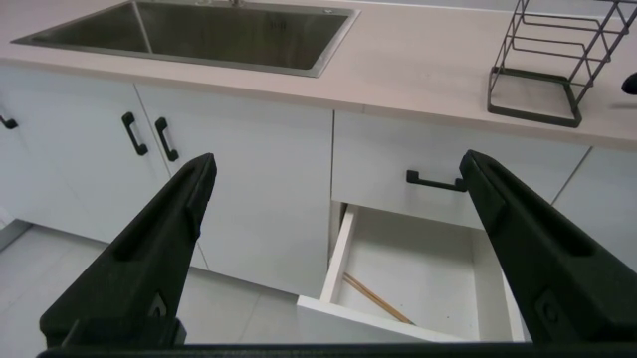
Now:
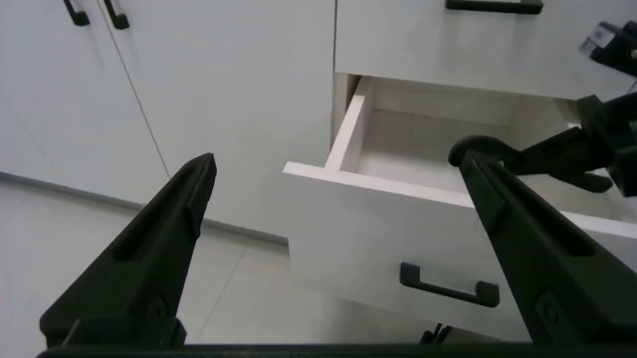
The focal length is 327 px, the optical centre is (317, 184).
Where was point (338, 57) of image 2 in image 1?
[334, 191]
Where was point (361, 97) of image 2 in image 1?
[351, 214]
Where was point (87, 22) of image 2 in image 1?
[146, 151]
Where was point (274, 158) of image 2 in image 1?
[285, 244]
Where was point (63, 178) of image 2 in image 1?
[109, 238]
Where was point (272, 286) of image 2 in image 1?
[281, 331]
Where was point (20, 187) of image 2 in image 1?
[67, 236]
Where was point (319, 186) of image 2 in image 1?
[321, 316]
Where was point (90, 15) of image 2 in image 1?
[148, 146]
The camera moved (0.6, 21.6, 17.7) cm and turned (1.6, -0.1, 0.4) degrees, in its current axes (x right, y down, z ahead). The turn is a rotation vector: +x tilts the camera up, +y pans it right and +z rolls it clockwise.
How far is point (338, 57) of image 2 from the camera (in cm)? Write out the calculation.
Match in image 1: (334, 191)
Lens distortion: small
With the camera's turn undone = (334, 191) rotated by (-1.6, 0.1, -0.4) degrees = (335, 200)
Disparity in y = 200 - 57 = 143 px
Pixels from centre = 200 - 184 = 16 px
Depth = (focal length · move down - pixels from centre · move ahead) / disparity = (327 · 21.6 - 16 · 17.7) / 143 = (7063.2 - 283.2) / 143 = 6780 / 143 = 47.4 cm
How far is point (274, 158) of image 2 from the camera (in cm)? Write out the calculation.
Match in image 1: (285, 244)
Lens distortion: small
With the camera's turn undone = (285, 244) rotated by (-1.6, 0.1, -0.4) degrees = (286, 254)
Disparity in y = 254 - 158 = 96 px
Pixels from centre = 254 - 184 = 70 px
Depth = (focal length · move down - pixels from centre · move ahead) / disparity = (327 · 21.6 - 70 · 17.7) / 96 = (7063.2 - 1239) / 96 = 5824.2 / 96 = 60.7 cm
